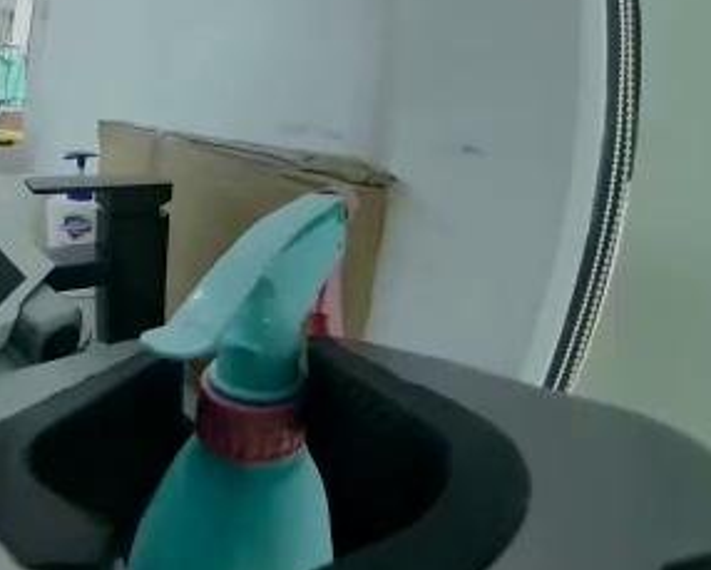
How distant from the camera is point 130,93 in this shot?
0.491 metres

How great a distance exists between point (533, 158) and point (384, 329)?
0.125m

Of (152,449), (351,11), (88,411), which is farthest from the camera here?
(351,11)

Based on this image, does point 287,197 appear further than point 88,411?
Yes

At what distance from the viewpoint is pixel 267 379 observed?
10.1 centimetres

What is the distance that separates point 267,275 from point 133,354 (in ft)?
0.129

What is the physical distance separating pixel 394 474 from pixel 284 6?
0.330 m

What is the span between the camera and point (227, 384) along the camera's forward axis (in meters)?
0.099

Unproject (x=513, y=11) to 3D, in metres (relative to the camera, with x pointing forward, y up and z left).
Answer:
(0.150, 0.121, -0.084)

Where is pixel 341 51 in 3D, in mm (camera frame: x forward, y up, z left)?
(236, 163, 3)

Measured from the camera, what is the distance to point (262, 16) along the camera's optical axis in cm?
27.8

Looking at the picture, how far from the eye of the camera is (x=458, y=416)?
0.261 feet

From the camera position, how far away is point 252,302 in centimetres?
9.5

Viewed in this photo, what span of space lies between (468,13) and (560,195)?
3.92 inches

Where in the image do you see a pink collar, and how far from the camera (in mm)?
[257,421], 99 mm

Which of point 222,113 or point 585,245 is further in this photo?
point 222,113

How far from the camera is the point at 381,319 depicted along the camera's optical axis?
0.782 feet

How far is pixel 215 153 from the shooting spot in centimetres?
30.9
